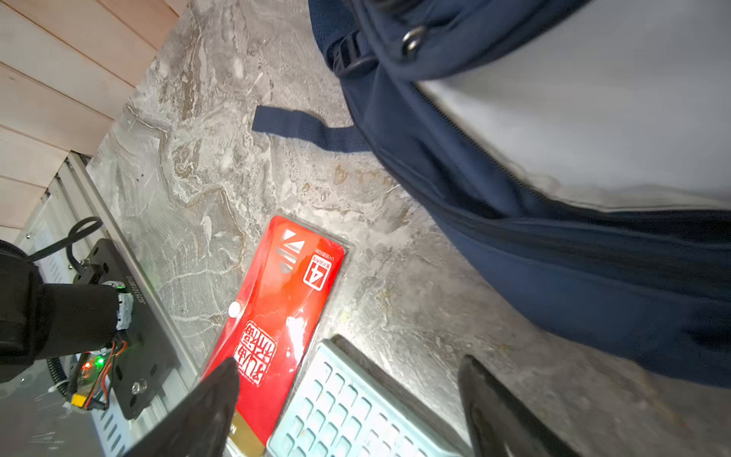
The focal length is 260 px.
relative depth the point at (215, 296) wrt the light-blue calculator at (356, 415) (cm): 8.4
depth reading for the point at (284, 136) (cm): 24.2
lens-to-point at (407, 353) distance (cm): 17.1
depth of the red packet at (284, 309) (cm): 20.4
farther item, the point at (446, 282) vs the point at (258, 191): point at (258, 191)
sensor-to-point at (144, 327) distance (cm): 25.9
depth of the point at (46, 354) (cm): 21.1
